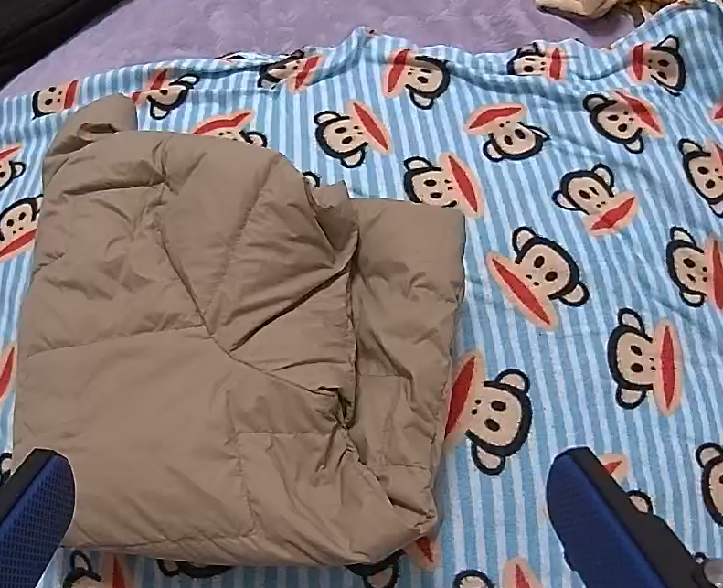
Q: The point at <64, 65> or the point at <134, 149>: which one is nearer the camera?
A: The point at <134, 149>.
Q: Camera-to-point at <251, 184> range?
A: It's about 35.3 cm away.
Q: Depth check: which is nearer the camera, the point at <505, 425> or the point at <144, 19>?
A: The point at <505, 425> is in front.
Q: how far away is the point at <279, 501> from the camera in this shot
A: It's roughly 27.3 cm from the lens.
